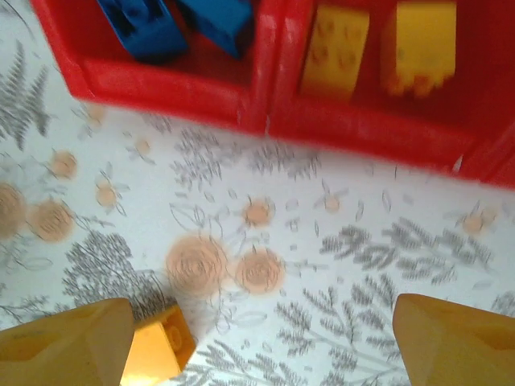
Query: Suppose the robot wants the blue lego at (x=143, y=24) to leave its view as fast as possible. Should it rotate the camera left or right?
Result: right
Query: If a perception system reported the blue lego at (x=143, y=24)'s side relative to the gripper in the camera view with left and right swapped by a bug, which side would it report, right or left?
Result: right
